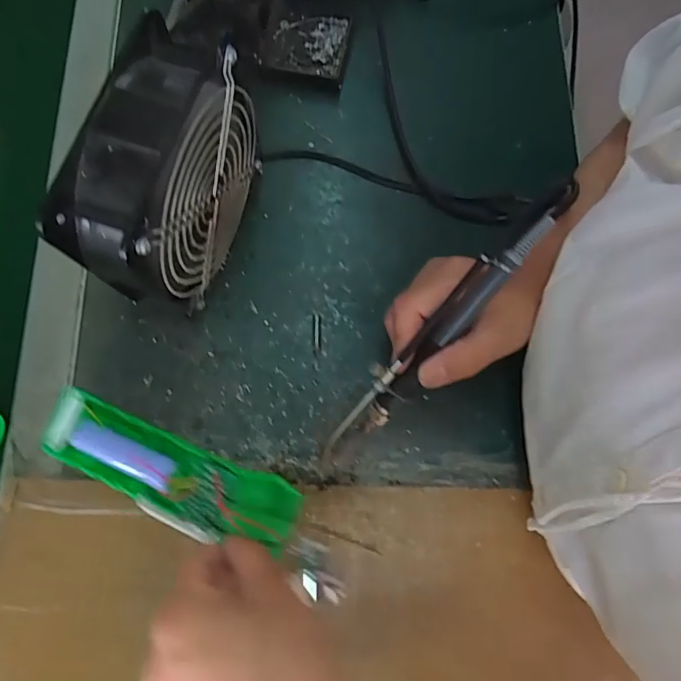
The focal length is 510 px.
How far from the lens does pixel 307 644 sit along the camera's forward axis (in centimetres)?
23.1

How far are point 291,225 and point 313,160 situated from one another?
0.193 feet

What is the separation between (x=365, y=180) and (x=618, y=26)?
107.3 centimetres

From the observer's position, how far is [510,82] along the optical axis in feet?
1.53

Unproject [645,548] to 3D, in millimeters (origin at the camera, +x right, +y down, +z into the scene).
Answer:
(132, 89, 240)

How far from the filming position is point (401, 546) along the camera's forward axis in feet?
1.15

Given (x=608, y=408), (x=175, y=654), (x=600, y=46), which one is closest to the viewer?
(x=175, y=654)

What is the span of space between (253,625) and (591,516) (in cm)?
16.8

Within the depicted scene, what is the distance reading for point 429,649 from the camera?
339 millimetres

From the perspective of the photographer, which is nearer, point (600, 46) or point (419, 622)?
point (419, 622)

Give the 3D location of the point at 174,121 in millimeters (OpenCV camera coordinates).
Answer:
(-87, -114, 249)

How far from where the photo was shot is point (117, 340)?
370mm

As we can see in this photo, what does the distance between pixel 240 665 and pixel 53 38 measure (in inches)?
28.13

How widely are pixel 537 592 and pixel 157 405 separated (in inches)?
11.09

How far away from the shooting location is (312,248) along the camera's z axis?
1.286 feet

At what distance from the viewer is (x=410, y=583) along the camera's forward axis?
34.6 centimetres

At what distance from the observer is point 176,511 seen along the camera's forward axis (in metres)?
0.29

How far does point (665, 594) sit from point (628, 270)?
0.477ft

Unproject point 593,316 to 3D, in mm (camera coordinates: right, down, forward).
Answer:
(132, -14, 277)

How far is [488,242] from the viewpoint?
391 millimetres

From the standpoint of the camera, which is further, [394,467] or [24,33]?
[24,33]

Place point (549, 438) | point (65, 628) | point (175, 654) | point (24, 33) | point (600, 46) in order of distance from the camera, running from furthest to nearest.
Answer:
1. point (600, 46)
2. point (24, 33)
3. point (65, 628)
4. point (549, 438)
5. point (175, 654)
